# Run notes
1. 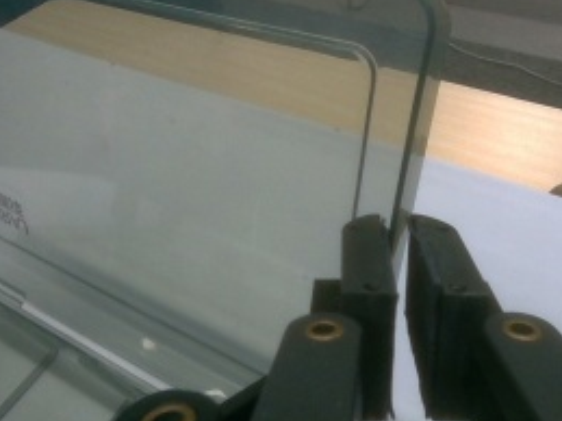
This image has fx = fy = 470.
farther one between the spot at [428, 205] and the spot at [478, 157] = the spot at [478, 157]
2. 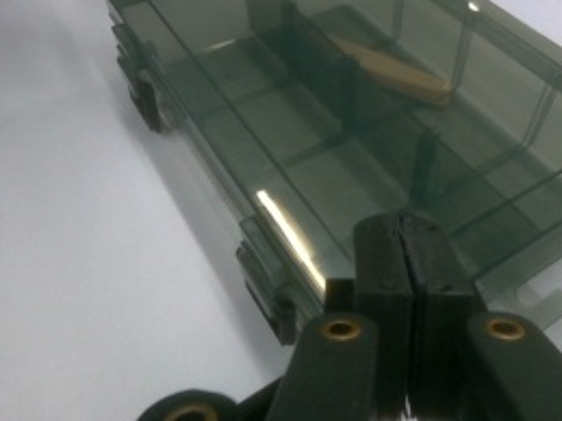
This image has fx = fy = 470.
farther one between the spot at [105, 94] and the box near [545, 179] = the spot at [105, 94]
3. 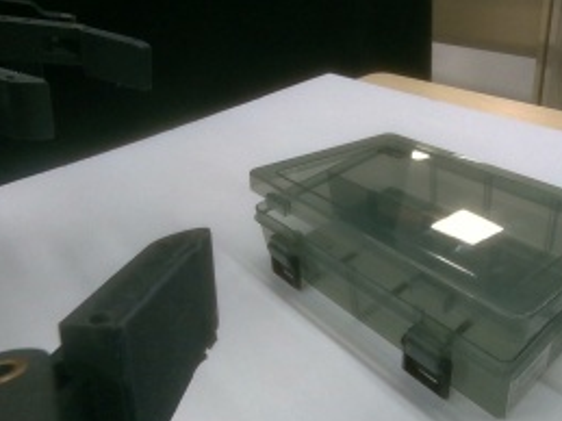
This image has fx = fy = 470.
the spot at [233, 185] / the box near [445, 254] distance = 8.6in
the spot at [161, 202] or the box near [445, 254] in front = the box near [445, 254]
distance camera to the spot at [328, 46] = 47.3in
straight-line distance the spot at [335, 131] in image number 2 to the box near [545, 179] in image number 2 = 3.6in
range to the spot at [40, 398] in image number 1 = 8.5in
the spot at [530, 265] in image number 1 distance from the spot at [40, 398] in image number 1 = 8.9in
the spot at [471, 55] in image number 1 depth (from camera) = 51.6in
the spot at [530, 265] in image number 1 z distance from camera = 8.1in
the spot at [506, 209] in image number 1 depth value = 9.0in
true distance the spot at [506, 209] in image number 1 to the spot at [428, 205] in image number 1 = 1.6in
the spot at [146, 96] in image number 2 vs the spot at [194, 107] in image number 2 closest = the spot at [194, 107] in image number 2
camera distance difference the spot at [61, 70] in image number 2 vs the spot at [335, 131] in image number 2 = 1.8in
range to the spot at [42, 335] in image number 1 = 9.3in
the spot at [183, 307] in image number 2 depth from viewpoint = 6.6in
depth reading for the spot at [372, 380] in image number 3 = 9.2in
